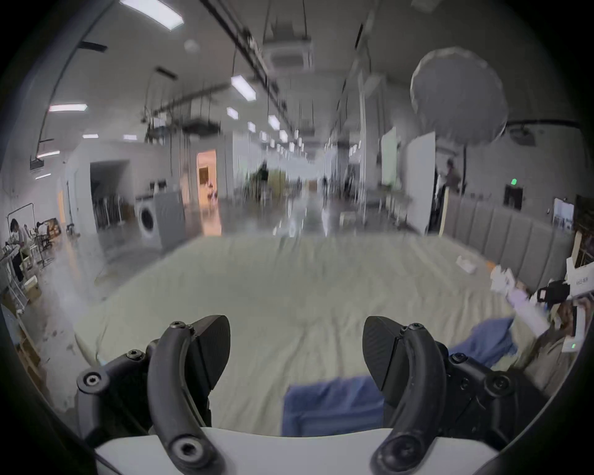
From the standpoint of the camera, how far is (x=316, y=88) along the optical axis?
19.110 feet

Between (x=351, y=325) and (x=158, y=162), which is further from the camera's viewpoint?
(x=158, y=162)

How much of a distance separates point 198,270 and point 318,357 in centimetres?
67.5

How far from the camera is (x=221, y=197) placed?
23.587 feet

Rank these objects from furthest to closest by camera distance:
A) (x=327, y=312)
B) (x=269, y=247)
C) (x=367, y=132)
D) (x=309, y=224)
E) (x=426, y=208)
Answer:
(x=367, y=132), (x=309, y=224), (x=426, y=208), (x=269, y=247), (x=327, y=312)

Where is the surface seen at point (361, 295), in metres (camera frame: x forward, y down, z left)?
(0.557, 0.196, -0.221)

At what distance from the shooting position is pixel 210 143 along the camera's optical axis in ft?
21.343

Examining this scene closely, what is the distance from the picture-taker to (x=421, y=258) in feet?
2.589

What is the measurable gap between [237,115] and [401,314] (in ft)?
29.662

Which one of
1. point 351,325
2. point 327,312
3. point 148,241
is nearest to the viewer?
point 351,325

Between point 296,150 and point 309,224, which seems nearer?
point 309,224

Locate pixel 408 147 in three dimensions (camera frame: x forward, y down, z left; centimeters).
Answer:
(316.2, -206.7, -255.3)

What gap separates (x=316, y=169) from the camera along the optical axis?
24.472 ft

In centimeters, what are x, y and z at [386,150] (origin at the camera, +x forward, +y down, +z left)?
(403.5, -241.3, -245.3)

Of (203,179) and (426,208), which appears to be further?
(203,179)

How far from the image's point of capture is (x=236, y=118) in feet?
21.840

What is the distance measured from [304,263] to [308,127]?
811.8 centimetres

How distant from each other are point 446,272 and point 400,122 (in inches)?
270.39

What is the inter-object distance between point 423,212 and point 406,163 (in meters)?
1.427

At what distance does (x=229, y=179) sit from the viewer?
6918 millimetres

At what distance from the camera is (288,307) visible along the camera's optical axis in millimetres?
517

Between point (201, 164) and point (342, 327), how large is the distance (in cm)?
846.8

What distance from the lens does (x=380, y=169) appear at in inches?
214.77
